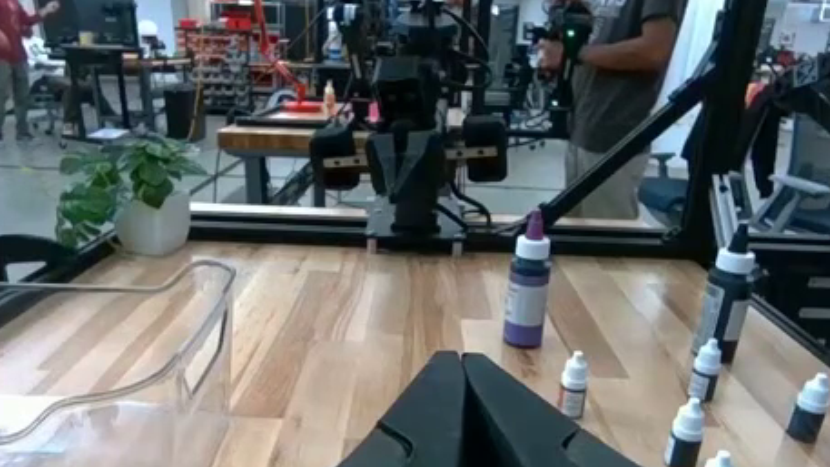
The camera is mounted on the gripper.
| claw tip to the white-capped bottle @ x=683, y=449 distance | 33.5 centimetres |
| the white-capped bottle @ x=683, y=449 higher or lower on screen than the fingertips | lower |
